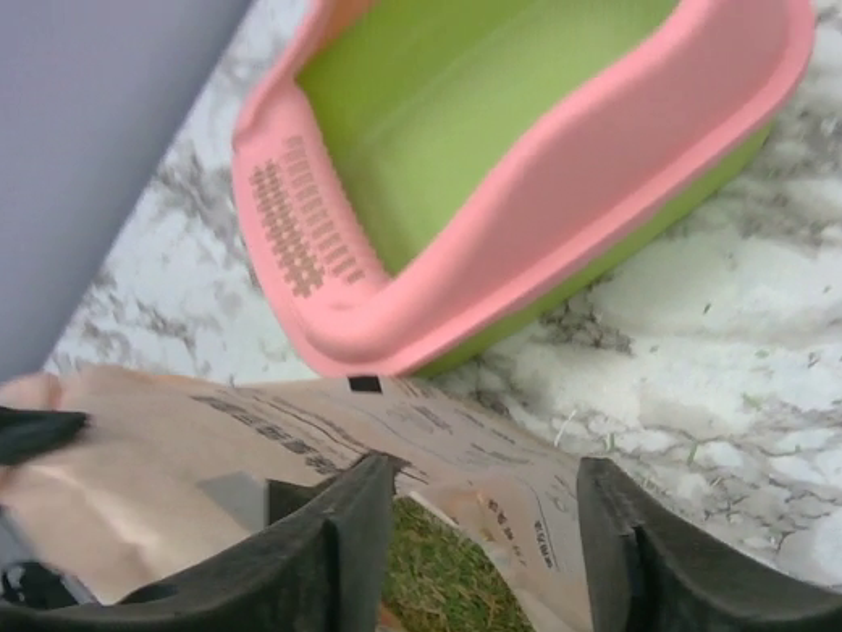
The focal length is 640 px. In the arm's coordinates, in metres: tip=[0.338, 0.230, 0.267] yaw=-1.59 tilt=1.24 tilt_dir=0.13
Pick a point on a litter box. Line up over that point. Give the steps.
Litter box: pixel (451, 160)
Spot straight below the gripper: (664, 550)
Offset right in the picture ≈ -0.134 m
Offset up in the picture ≈ 0.297 m
Picture right, in the arm's axes = (cos(yaw), sin(yaw)) = (cos(-1.59), sin(-1.59)) = (-0.019, -1.000)
Picture up, in the arm's axes = (-sin(yaw), cos(yaw)) = (1.000, -0.019)
Move = offset right * picture right + offset up * picture up = -0.134 * (-0.019, -1.000) + 0.297 * (1.000, -0.019) = (0.300, 0.128) m
New position = tip + move = (0.338, 0.230) + (0.300, 0.128) = (0.638, 0.358) m
Length of the move = sqrt(0.300^2 + 0.128^2) = 0.326 m
Lined up already (within 0.02 m)? 0.326 >= 0.02, so no
